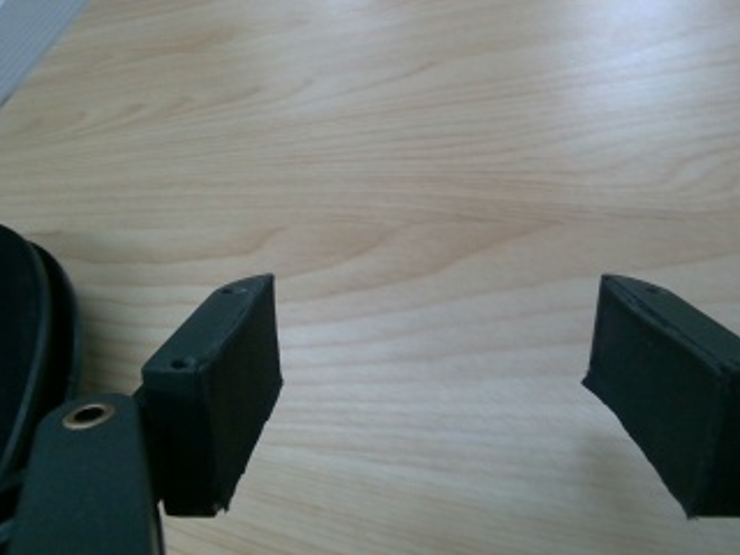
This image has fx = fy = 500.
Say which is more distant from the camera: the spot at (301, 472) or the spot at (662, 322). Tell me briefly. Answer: My answer is the spot at (301, 472).
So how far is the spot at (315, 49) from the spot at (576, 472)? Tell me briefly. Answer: About 247 mm, straight-line.
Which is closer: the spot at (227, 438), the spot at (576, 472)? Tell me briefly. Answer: Looks like the spot at (227, 438).
